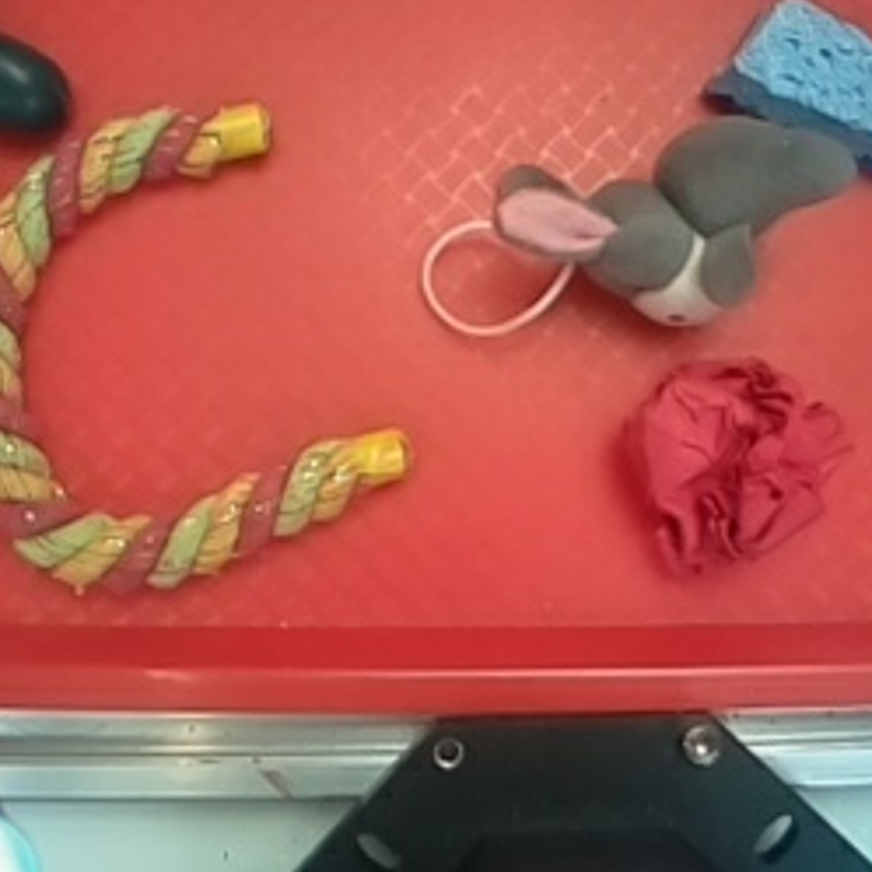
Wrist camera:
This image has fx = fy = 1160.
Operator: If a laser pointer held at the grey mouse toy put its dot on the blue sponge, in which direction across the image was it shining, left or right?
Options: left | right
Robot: right
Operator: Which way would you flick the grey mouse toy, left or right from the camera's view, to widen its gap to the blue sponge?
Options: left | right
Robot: left
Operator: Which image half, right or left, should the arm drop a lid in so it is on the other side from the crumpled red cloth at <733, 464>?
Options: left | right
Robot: left
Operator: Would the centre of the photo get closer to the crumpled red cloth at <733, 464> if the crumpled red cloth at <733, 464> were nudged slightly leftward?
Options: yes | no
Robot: yes
